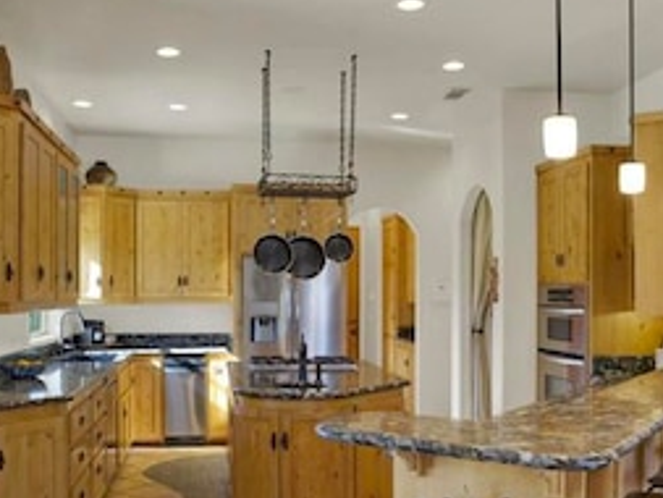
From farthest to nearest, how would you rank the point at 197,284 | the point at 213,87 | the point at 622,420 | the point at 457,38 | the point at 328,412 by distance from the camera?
the point at 197,284 → the point at 213,87 → the point at 457,38 → the point at 328,412 → the point at 622,420

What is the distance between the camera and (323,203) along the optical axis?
696 centimetres

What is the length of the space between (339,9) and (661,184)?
2.06m

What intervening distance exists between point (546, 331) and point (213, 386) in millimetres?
2793

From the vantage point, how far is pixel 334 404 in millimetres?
3794

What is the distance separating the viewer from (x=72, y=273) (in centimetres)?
456

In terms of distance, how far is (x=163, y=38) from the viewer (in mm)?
4538

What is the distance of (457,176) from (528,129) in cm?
86

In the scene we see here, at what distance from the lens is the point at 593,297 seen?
4.84 meters

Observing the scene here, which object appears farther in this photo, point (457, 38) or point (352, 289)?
point (352, 289)

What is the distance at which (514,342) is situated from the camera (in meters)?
5.41

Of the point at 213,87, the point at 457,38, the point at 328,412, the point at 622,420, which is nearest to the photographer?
the point at 622,420

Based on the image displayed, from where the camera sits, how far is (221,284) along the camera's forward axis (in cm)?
674

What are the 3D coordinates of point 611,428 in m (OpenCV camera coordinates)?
(0.87, 0.56, 2.30)

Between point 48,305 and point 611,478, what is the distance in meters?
2.97

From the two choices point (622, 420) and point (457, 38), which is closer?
point (622, 420)

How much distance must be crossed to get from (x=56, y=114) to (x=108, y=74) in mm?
1188

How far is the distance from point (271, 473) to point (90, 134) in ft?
14.6

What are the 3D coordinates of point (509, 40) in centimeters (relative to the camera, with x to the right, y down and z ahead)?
(106, -123, 465)

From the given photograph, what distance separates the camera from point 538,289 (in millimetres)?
5426

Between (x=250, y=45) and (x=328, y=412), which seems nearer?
(x=328, y=412)

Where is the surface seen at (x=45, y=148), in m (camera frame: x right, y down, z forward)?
(-1.54, -0.53, 4.08)

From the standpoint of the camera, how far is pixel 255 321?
6.68 m
